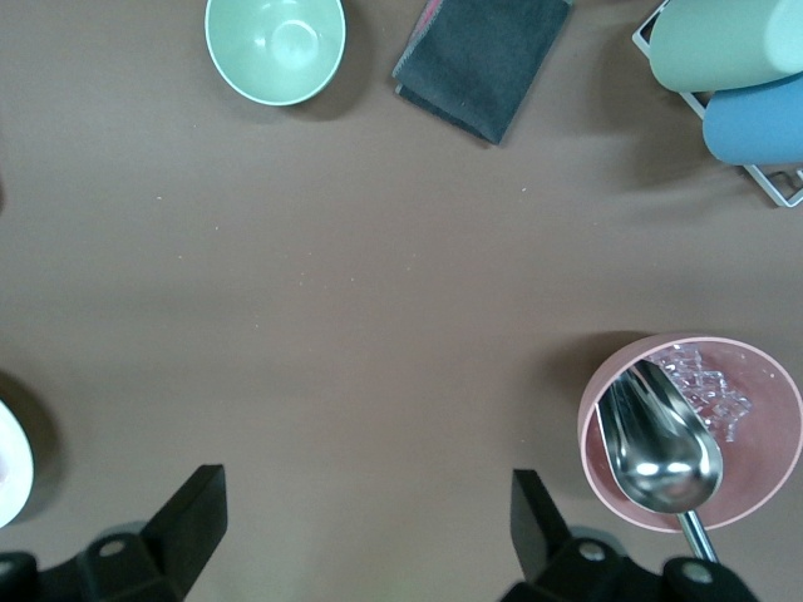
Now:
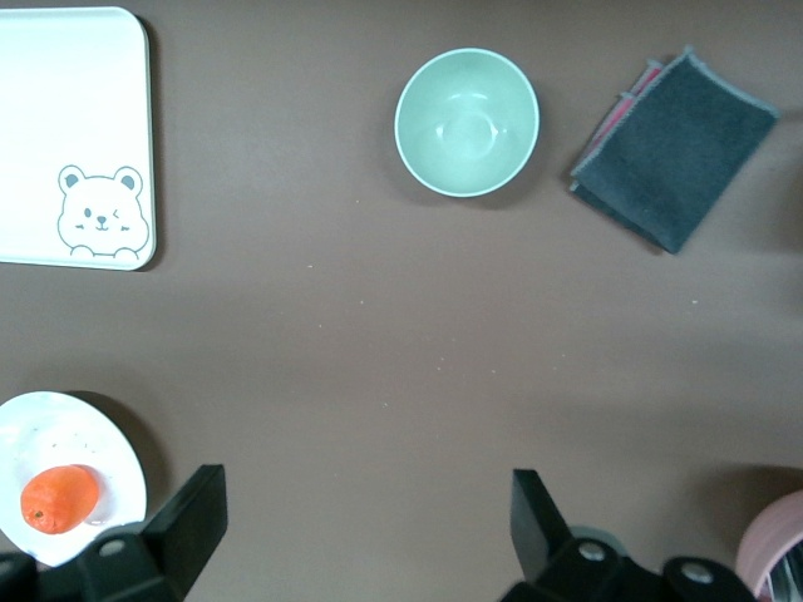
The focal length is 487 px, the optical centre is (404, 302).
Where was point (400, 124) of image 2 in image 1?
[213, 41]
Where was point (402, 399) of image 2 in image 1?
[270, 318]
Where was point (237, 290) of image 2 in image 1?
[89, 231]
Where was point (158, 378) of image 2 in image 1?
[24, 332]
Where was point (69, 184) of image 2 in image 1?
out of view
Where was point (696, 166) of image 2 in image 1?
[506, 56]
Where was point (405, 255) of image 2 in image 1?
[251, 175]
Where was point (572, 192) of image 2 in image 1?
[398, 94]
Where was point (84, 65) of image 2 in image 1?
out of view
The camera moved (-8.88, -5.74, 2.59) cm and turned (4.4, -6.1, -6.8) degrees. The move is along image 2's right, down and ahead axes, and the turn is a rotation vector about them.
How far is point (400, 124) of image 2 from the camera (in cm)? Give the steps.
Match in image 1: (213, 41)
Lens distortion: small
Corrected for the turn = (213, 41) rotated by (-4.4, 6.1, 6.8) degrees = (304, 78)
Disparity in x = 304 - 400 = -96 px
Pixels from centre = 304 - 404 = -100 px
Depth = (focal length * move right - pixels from centre * move ahead) / disparity = (487 * (-8.88) - (-100) * 2.59) / (-96) = (-4324.56 - (-259)) / (-96) = -4065.56 / (-96) = 42.3 cm
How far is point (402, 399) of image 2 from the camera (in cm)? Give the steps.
Match in image 1: (270, 318)
Lens distortion: small
Corrected for the turn = (270, 318) rotated by (-4.4, 6.1, 6.8) degrees = (321, 342)
Disparity in x = 321 - 402 = -81 px
Pixels from centre = 321 - 404 = -83 px
Depth = (focal length * move right - pixels from centre * move ahead) / disparity = (487 * (-8.88) - (-83) * 2.59) / (-81) = (-4324.56 - (-214.97)) / (-81) = -4109.59 / (-81) = 50.7 cm
